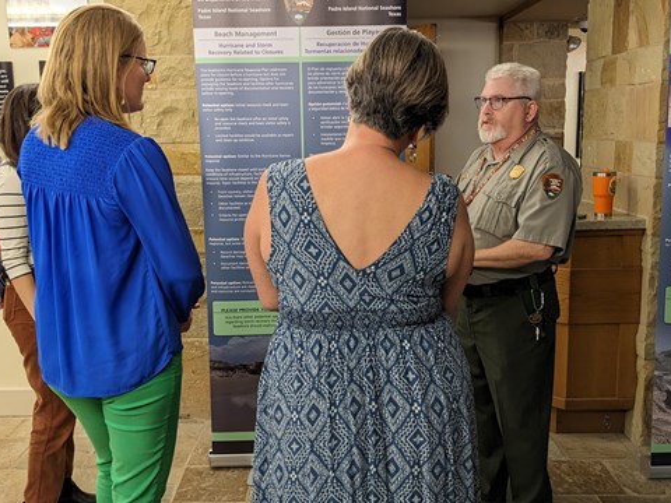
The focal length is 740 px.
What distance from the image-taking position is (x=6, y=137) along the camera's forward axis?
2.34 m

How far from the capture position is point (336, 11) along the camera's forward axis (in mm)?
2803

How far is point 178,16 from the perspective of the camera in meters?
3.33

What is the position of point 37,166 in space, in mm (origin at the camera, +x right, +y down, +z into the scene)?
(-647, -183, 1609)

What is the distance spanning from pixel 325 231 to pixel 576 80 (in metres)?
6.44

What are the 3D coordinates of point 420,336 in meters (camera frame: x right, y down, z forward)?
(0.17, 0.17, 1.46)

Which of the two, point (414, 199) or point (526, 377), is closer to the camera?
point (414, 199)

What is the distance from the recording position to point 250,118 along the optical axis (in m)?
2.88

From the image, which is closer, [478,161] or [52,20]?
[478,161]

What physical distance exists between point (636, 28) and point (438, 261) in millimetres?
2274

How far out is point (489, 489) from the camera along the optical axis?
2.65 m

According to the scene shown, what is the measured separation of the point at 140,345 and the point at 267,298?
311 mm

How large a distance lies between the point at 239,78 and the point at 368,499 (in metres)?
1.85

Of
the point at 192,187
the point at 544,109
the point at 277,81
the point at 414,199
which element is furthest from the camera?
the point at 544,109

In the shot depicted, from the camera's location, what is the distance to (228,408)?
3.07 meters

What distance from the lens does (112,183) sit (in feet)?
5.09

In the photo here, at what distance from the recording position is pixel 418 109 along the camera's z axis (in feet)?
4.63

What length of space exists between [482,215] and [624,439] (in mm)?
1623

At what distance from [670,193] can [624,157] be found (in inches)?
23.4

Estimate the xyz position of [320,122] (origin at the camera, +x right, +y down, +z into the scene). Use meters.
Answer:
(-0.06, -0.51, 2.90)

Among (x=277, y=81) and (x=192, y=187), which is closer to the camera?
(x=277, y=81)

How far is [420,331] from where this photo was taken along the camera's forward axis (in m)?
1.46

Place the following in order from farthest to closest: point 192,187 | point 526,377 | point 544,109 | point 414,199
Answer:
point 544,109 > point 192,187 > point 526,377 > point 414,199
